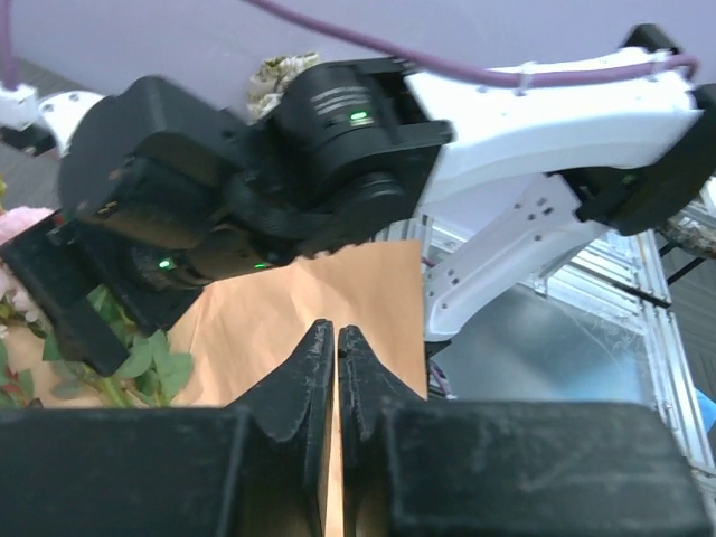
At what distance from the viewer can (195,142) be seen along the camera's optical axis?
191 mm

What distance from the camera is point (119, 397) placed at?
471mm

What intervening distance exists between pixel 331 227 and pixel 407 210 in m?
0.05

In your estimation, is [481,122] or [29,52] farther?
[29,52]

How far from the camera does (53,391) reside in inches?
18.33

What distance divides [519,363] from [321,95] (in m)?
0.59

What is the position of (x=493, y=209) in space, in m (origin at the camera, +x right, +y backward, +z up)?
(0.219, -0.790, 0.095)

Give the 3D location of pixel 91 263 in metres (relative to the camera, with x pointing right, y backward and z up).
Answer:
(-0.159, -0.281, 0.003)

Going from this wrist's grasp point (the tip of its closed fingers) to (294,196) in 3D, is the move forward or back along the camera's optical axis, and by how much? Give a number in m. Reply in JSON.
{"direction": "forward", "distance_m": 0.087}

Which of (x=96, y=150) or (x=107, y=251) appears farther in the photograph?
(x=107, y=251)

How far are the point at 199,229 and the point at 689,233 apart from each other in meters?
1.39

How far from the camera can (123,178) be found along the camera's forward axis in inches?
7.23

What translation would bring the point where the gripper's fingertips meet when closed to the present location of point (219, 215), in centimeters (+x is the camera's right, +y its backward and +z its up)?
(-5.7, -7.5, 4.4)

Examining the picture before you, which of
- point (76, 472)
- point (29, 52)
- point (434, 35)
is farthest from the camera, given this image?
point (29, 52)

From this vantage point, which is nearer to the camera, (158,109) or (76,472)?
(76,472)

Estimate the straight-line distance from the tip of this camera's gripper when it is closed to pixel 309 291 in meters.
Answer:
0.39

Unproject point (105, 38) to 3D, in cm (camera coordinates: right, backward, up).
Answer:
(-36.5, -68.1, 33.2)

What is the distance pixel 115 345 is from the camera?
11.75 inches

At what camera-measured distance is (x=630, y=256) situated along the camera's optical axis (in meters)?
0.98

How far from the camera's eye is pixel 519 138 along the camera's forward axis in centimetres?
25.7

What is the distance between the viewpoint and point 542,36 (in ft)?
1.93

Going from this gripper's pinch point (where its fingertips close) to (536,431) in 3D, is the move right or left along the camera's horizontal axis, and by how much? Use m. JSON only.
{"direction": "right", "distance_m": 0.020}

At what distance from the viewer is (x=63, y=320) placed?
27.4 cm

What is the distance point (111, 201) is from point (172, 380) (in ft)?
1.18

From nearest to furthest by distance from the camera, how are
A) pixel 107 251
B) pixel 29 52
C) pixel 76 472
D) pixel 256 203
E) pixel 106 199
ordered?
pixel 76 472 → pixel 106 199 → pixel 256 203 → pixel 107 251 → pixel 29 52

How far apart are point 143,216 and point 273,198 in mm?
57

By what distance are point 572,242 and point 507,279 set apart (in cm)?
6.6
